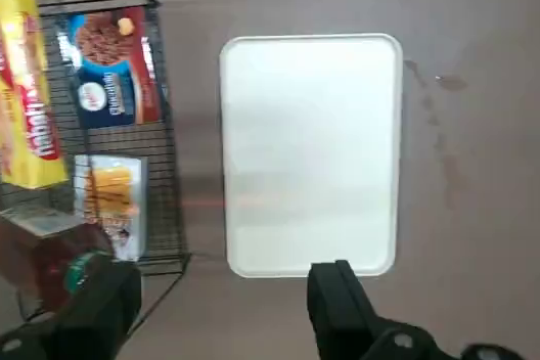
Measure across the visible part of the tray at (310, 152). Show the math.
True span ≈ 27.5 cm
Opposite edges: (222, 155), (399, 155)
Apparent span = 399 − 222 = 177 px
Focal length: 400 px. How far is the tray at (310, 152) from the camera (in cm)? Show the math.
Distance = focal length × true span ÷ apparent span = 400 × 27.5 ÷ 177 = 62.1 cm
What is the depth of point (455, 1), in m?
0.577
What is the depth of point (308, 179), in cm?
62.2
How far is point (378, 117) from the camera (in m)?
0.604
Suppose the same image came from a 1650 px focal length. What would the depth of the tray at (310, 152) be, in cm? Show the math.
Distance = focal length × true span ÷ apparent span = 1650 × 27.5 ÷ 177 = 256.4 cm
